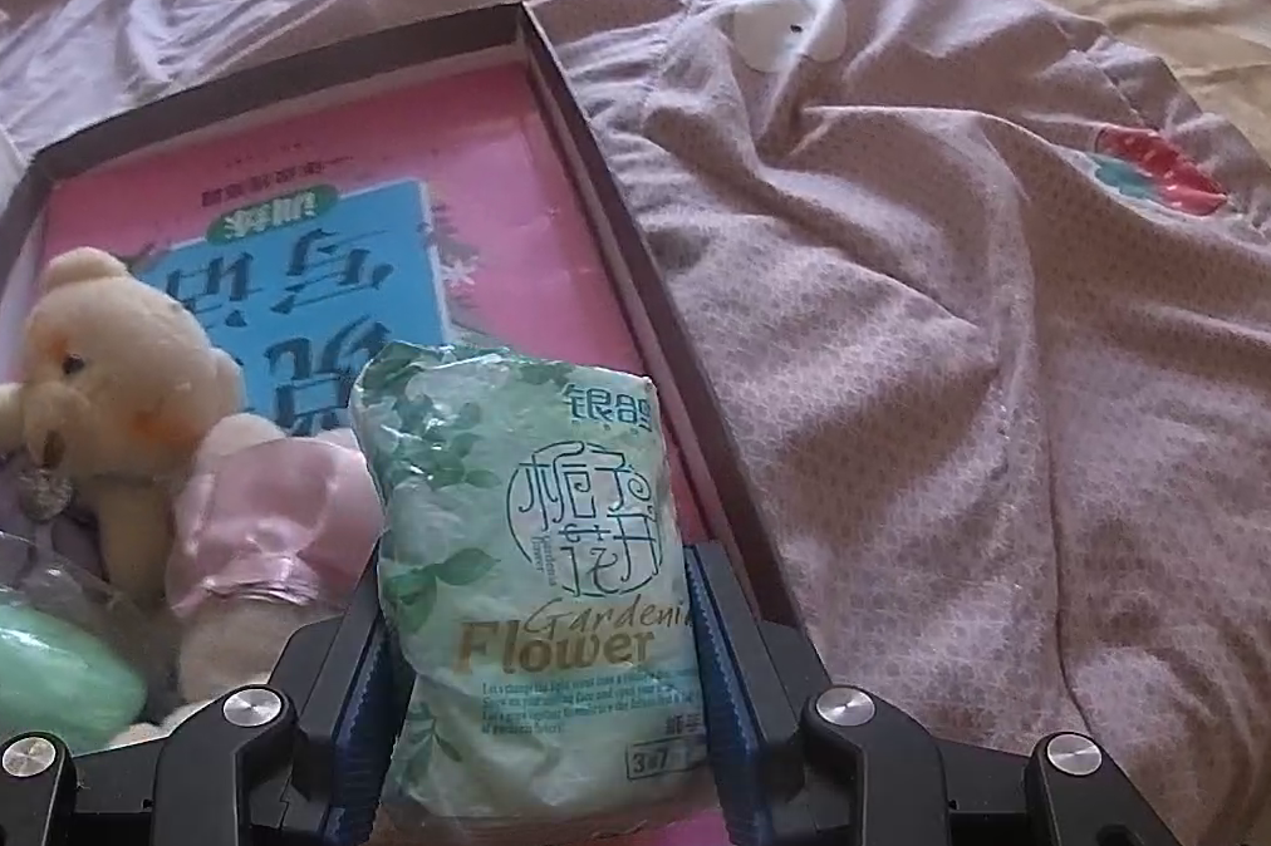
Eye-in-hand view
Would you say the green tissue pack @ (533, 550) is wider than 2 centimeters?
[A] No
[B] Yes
[B] Yes
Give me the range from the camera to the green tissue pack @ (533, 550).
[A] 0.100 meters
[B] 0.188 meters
[A] 0.100 meters
